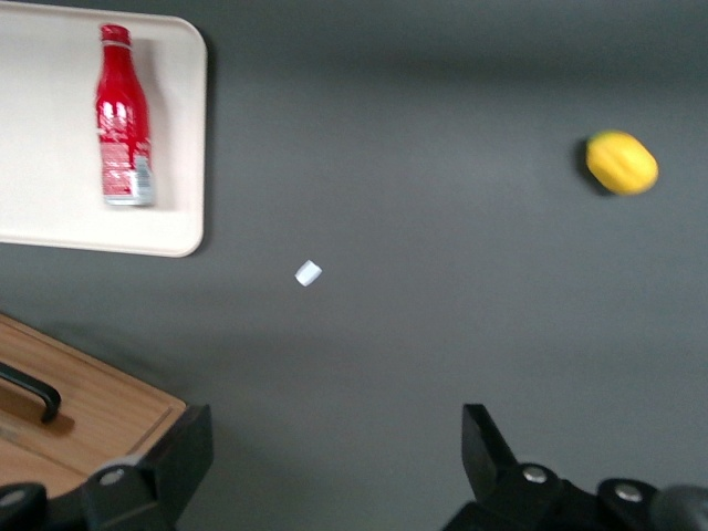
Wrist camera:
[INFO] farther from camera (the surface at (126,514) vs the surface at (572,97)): the surface at (572,97)
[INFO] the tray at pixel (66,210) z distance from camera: 51.0 centimeters
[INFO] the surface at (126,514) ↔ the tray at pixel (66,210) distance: 54.4 centimeters
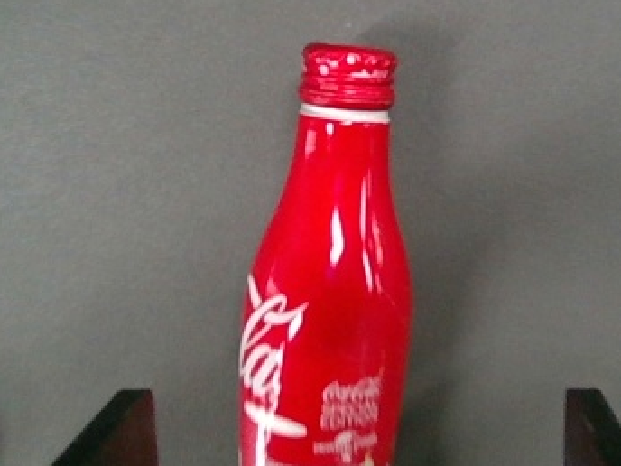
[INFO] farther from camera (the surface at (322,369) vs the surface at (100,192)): the surface at (100,192)
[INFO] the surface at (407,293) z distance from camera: 20.5 centimeters
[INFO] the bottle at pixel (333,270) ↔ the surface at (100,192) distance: 9.8 centimeters
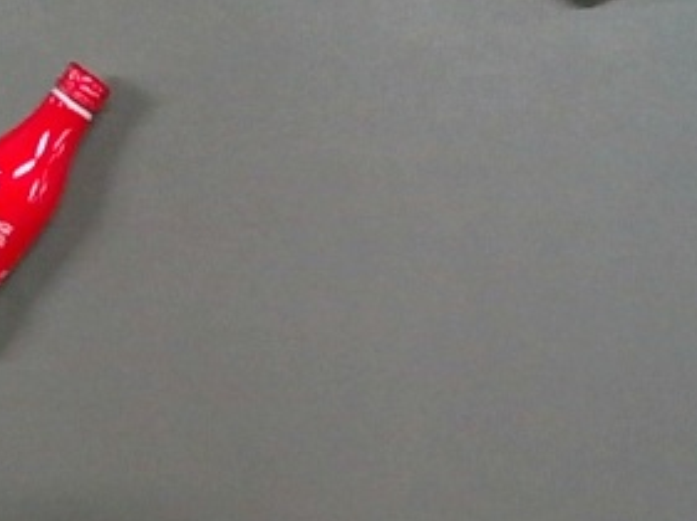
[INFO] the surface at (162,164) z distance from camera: 58.2 centimeters
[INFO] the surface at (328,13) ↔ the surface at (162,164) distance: 13.4 centimeters
